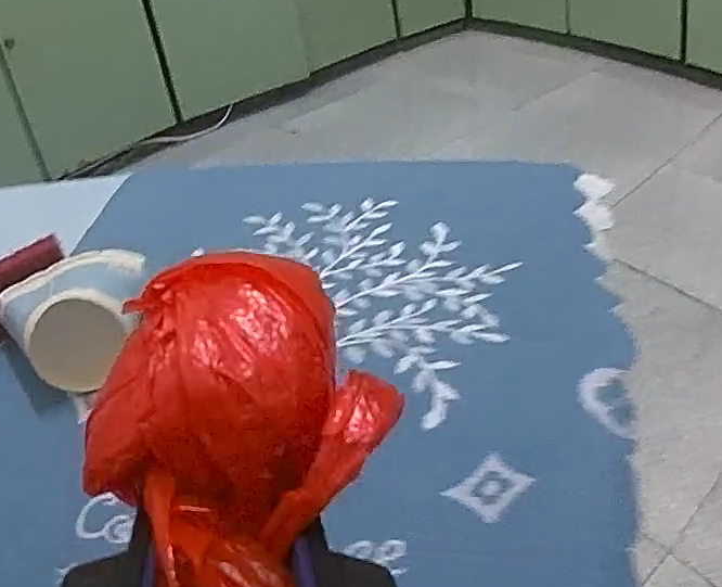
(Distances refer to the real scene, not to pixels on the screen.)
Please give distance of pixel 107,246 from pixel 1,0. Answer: About 137.7 cm.
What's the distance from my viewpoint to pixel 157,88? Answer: About 176.6 cm.
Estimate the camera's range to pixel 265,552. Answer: About 9.8 cm.
